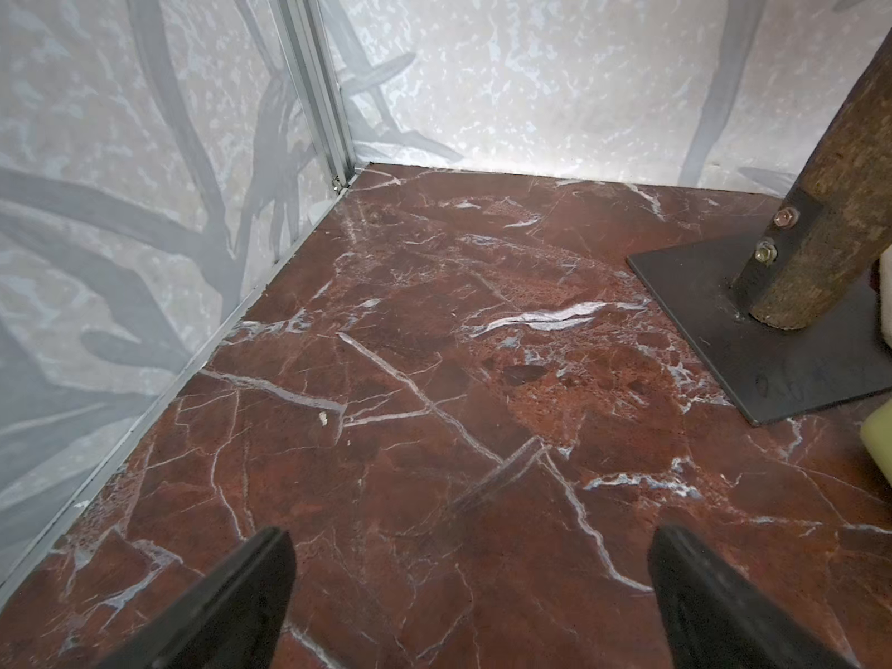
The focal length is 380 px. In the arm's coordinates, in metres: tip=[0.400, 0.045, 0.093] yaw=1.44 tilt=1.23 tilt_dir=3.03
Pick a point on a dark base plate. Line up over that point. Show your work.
Dark base plate: at (783, 374)
Spot straight below the gripper: (477, 612)
Gap right in the image ≈ 0.182 m
Gap up in the image ≈ 0.107 m
Image right, in the arm's axes = (cos(yaw), sin(yaw)) = (cos(1.44), sin(1.44)) = (0.130, 0.991)
Image up, in the arm's axes = (-sin(yaw), cos(yaw)) = (-0.991, 0.130)
Move = gap right × image right + gap up × image up = 0.182 × (0.130, 0.991) + 0.107 × (-0.991, 0.130) = (-0.082, 0.194) m
New position = tip + move = (0.400, 0.045) + (-0.082, 0.194) = (0.318, 0.239) m
Distance to move = √((-0.082)² + 0.194²) = 0.211 m
Lined up before moving (within 0.02 m)? 0.211 ≥ 0.02, so no
